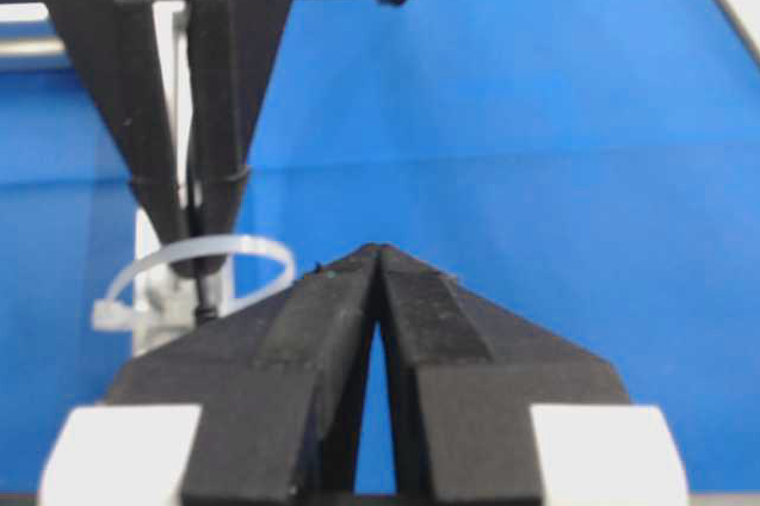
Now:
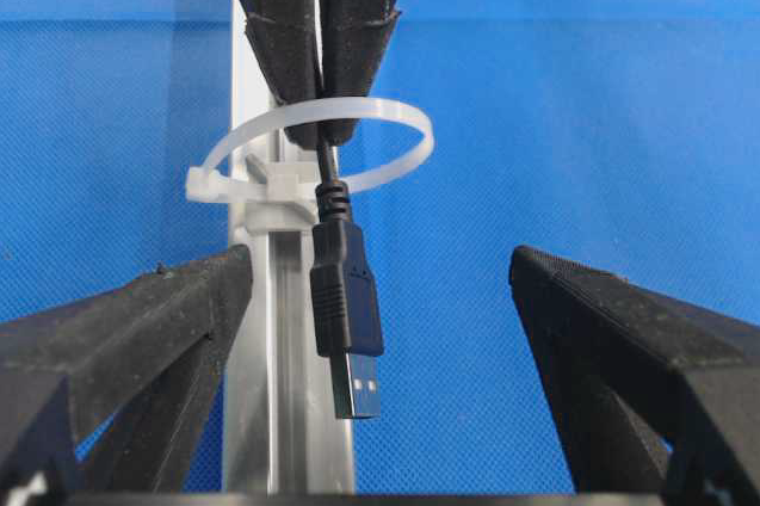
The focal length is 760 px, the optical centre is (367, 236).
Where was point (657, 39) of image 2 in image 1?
[513, 170]
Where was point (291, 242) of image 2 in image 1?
hidden
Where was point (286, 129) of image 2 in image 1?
[171, 265]
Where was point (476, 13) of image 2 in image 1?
[358, 158]
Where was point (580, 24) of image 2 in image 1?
[447, 162]
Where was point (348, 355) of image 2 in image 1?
hidden
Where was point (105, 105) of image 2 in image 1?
[32, 254]
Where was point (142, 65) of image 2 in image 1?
[66, 218]
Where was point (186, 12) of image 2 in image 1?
[106, 171]
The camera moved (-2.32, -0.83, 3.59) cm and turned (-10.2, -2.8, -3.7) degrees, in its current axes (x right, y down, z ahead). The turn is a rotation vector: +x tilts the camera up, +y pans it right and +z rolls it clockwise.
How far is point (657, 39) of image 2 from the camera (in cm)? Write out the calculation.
In image 1: (513, 170)
Lens distortion: small
Without the rotation = (513, 170) rotated by (10.2, 2.8, 3.7) degrees = (566, 40)
Shift in x = 566 − 657 = -91 px
Pixels from centre = 566 − 367 = 199 px
Depth = (focal length × move right − pixels from centre × move ahead) / shift = (760 × (-2.32) − 199 × 3.59) / (-91) = (-1763.2 − 714.41) / (-91) = -2477.61 / (-91) = 27.2 cm
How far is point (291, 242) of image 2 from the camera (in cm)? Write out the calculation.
In image 1: hidden, so can't triangulate
Estimated depth ≈ 19.1 cm
